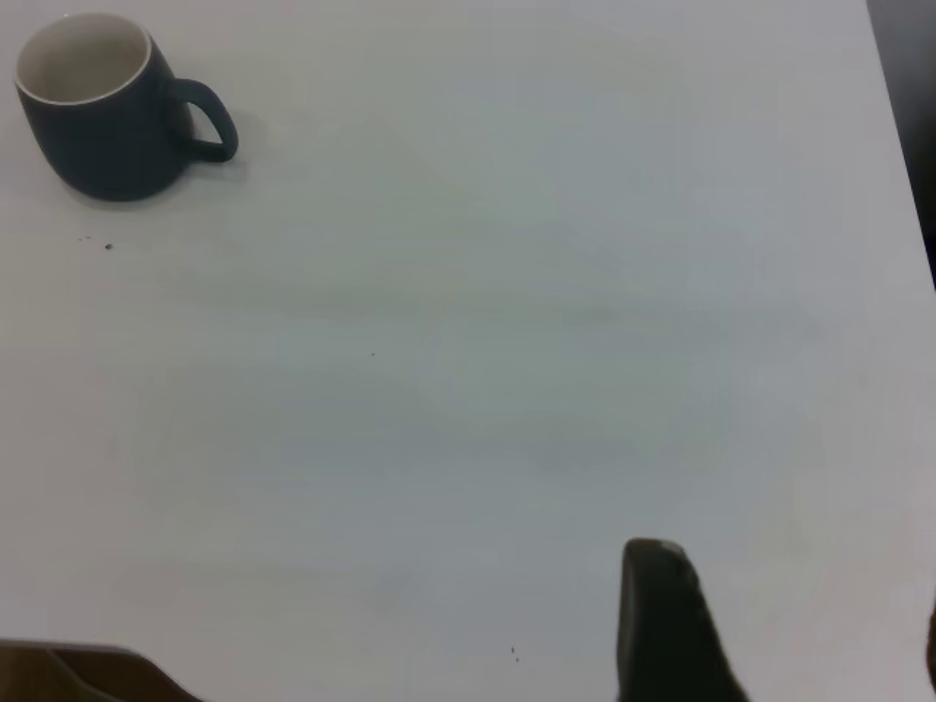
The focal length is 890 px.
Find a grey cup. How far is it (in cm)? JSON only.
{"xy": [104, 104], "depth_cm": 50.8}
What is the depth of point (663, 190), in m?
0.589
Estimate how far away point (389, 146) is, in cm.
60.8
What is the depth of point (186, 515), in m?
0.489
